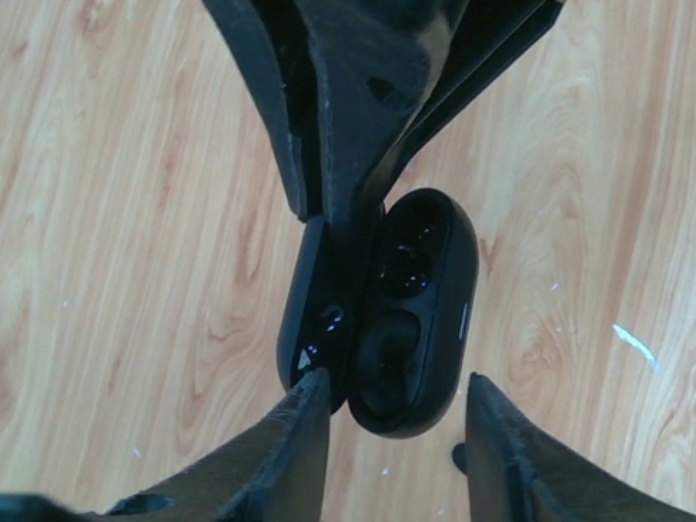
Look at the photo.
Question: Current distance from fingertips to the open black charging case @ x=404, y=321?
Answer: ~1.7 cm.

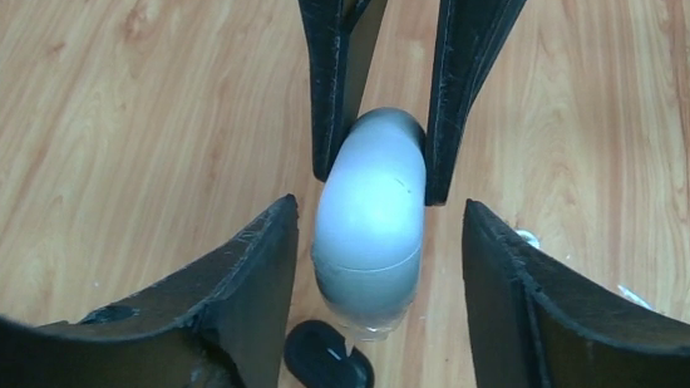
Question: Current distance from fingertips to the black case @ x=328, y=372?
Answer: ~23.6 cm.

